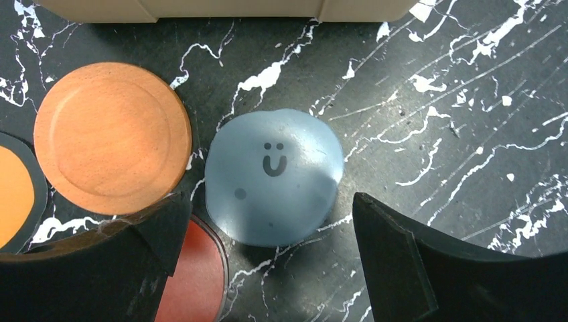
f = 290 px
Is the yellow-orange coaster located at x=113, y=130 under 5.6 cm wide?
no

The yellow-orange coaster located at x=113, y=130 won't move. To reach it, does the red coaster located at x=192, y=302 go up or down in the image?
up

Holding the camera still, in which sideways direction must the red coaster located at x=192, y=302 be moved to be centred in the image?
right

